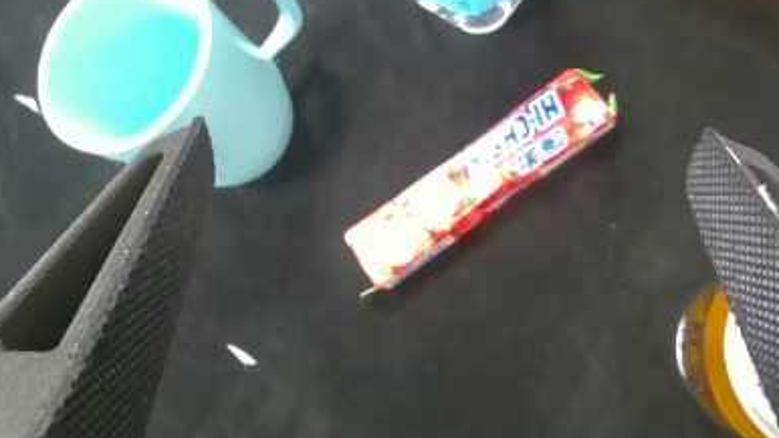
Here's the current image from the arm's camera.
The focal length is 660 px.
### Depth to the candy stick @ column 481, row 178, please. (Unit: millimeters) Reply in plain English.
Along the camera's viewing axis, the candy stick @ column 481, row 178 is 284mm out.

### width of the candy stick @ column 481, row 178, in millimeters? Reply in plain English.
The true width of the candy stick @ column 481, row 178 is 30mm.

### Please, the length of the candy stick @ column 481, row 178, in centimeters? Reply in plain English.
Measured end to end, the candy stick @ column 481, row 178 is approximately 12.8cm.

